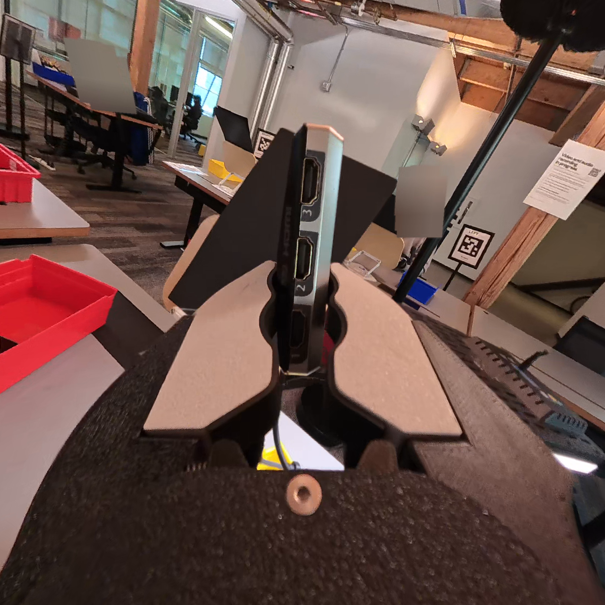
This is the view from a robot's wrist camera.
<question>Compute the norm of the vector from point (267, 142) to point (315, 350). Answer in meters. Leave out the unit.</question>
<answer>3.53</answer>
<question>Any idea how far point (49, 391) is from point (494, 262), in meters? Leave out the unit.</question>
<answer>2.58</answer>
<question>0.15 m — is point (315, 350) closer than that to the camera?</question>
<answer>yes</answer>
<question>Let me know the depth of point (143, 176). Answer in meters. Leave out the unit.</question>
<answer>4.15</answer>
